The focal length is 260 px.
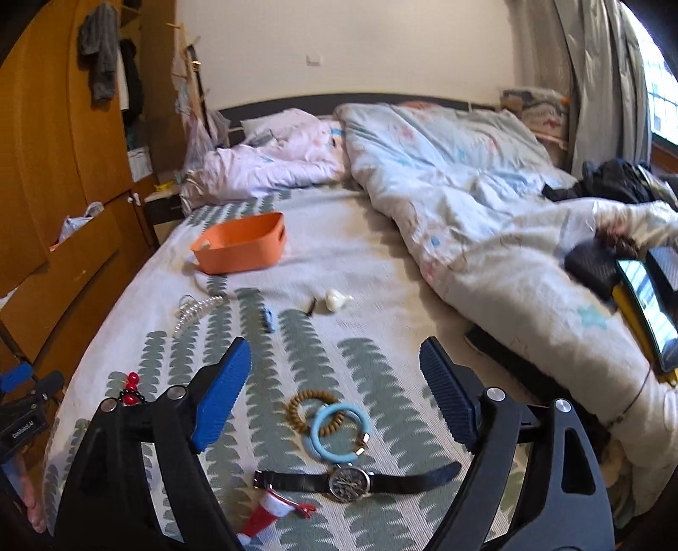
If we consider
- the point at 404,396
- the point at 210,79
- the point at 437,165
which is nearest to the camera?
the point at 404,396

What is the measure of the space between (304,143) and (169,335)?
925 millimetres

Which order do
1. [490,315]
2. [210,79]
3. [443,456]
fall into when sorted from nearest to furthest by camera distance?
[443,456]
[490,315]
[210,79]

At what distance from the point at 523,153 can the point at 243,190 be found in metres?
1.36

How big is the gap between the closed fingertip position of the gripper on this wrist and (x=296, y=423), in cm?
15.7

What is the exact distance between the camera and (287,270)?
494mm

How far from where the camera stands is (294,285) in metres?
0.43

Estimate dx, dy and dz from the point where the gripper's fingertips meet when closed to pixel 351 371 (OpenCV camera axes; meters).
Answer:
(0.017, 0.077, 0.155)

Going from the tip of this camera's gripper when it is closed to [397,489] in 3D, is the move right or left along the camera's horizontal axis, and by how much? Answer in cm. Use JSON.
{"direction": "right", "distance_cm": 5.3}

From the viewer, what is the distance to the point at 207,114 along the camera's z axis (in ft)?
3.72

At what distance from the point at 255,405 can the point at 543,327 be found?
325 millimetres

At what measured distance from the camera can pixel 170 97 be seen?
1.18m

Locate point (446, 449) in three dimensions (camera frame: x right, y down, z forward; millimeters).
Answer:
(108, 172, 195)

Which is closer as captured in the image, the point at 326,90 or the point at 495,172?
the point at 495,172

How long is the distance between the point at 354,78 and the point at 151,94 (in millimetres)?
1388

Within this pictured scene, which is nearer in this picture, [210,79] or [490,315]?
[490,315]

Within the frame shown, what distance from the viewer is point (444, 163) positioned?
1019 mm

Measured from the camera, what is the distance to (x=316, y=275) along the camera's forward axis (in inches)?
18.60

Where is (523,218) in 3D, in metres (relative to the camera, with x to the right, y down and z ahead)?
(0.305, -0.087, 0.337)

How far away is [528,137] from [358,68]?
1.15 meters

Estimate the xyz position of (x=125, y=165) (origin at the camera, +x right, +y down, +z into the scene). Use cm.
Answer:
(-127.0, -64.8, 111.4)

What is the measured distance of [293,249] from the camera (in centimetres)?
56.1

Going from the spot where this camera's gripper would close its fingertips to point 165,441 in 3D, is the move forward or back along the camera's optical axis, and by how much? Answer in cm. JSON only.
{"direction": "back", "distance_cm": 7.9}

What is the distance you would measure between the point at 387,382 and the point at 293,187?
2.706 ft

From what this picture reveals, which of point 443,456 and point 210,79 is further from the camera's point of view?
point 210,79

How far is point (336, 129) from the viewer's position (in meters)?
1.07

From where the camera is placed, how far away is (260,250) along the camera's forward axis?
1.572 ft
